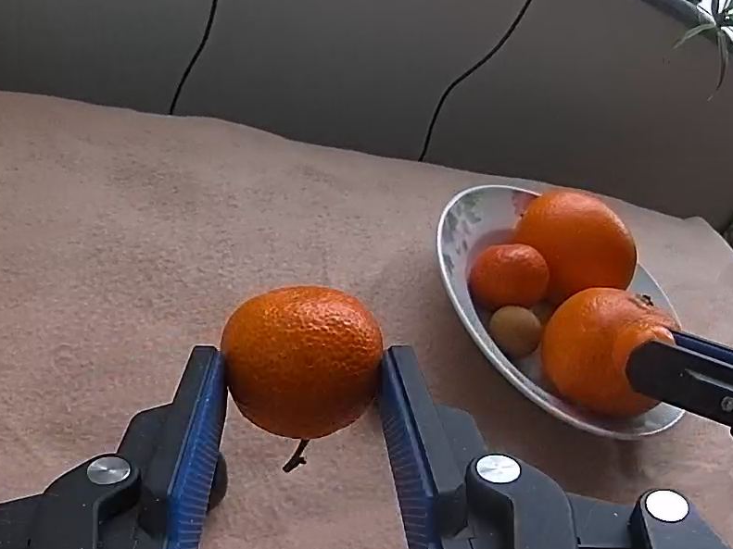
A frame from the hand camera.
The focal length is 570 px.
Query: Find the true width of the orange at (301, 350). I need it in m. Just the number.
Result: 0.033
Query: Need depth of the plate from the camera. I need it in m. Just the number.
Result: 0.324
